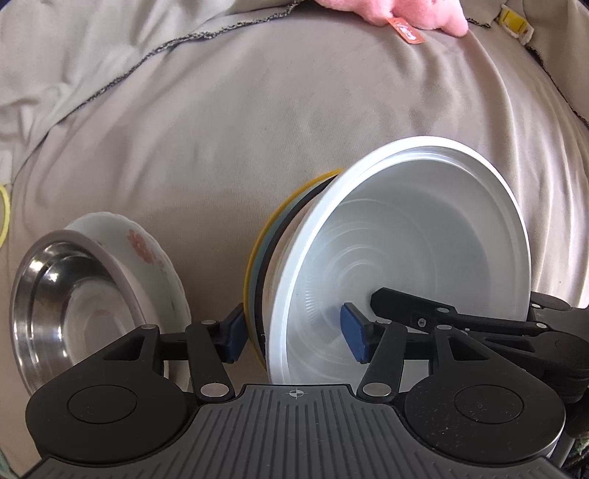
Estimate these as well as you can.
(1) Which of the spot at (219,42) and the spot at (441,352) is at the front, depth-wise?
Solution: The spot at (441,352)
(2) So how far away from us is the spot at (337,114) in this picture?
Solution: 23.8 cm
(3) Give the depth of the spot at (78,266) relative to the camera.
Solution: 17.0 cm
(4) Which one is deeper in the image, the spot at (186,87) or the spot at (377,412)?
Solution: The spot at (186,87)
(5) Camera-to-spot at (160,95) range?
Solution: 24.6 cm
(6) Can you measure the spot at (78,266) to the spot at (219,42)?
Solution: 29.3 cm
